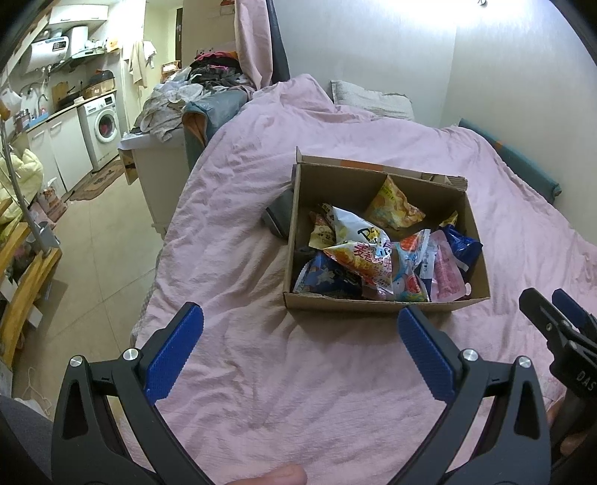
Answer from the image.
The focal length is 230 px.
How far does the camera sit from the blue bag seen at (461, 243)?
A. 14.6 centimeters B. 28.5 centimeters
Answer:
B.
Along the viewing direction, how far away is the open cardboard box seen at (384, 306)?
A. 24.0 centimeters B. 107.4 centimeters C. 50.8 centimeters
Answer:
A.
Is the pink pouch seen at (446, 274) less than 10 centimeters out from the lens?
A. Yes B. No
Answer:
B.
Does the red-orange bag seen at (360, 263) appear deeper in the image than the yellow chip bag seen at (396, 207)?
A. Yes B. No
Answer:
B.
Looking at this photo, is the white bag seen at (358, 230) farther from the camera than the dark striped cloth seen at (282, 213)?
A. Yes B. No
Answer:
B.
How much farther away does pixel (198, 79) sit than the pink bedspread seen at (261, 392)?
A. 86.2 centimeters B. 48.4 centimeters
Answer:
B.
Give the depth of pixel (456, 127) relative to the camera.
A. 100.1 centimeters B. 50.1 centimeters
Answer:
A.
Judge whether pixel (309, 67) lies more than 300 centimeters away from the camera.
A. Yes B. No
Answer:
B.
